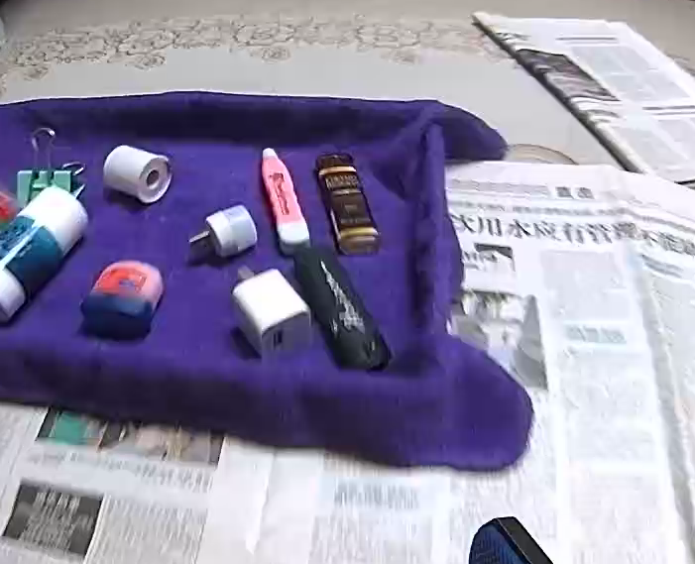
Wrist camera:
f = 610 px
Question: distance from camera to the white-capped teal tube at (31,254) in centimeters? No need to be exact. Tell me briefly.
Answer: 28 cm or so.

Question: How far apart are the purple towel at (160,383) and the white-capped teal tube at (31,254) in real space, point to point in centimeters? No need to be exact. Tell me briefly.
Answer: The distance is about 11 cm.

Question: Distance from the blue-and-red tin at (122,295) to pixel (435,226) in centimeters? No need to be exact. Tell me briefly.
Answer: Approximately 15 cm.

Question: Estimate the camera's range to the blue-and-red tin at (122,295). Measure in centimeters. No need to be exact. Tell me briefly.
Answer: Roughly 27 cm from the viewpoint.

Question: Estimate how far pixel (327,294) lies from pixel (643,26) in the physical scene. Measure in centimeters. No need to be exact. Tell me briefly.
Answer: Looks like 188 cm.

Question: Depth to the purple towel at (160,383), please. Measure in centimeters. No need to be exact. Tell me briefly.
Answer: It's 24 cm away.

